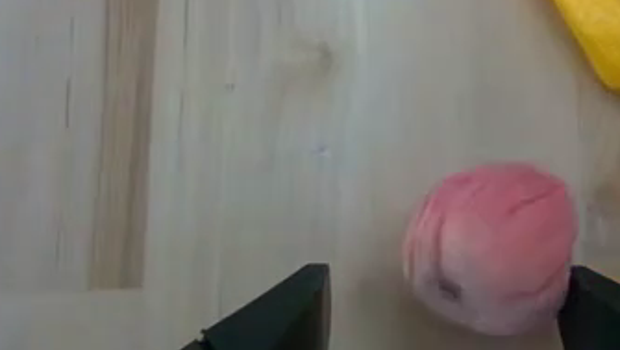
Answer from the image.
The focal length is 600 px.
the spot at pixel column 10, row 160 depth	0.124 metres
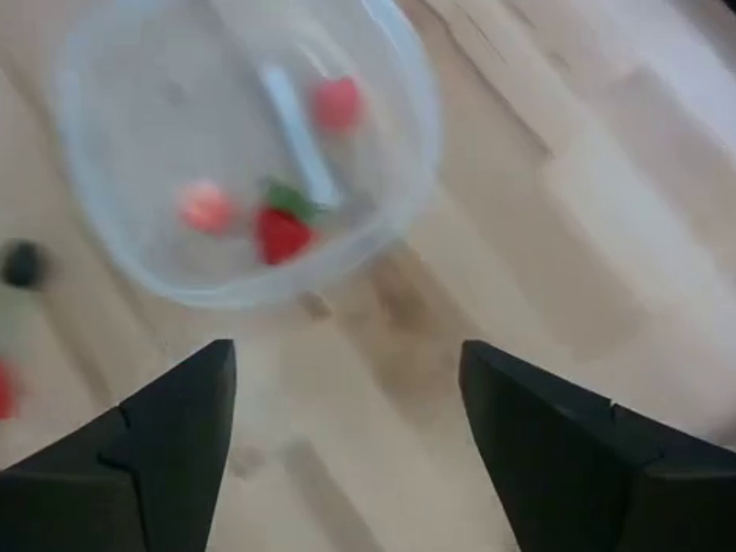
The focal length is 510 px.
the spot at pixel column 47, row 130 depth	0.280 metres
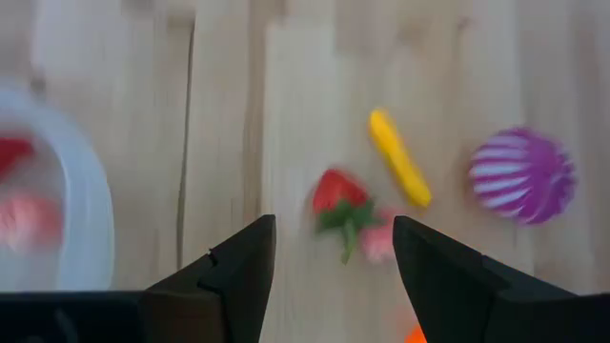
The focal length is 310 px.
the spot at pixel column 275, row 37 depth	0.193 metres
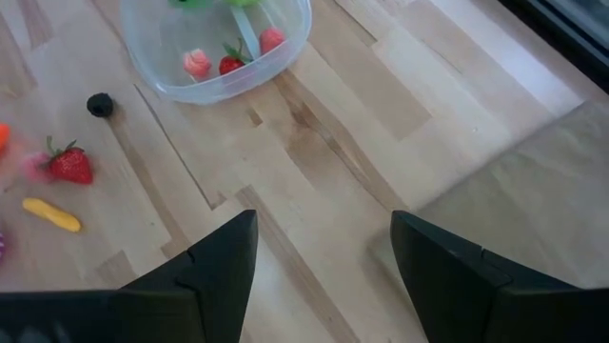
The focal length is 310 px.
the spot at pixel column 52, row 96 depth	0.336 metres
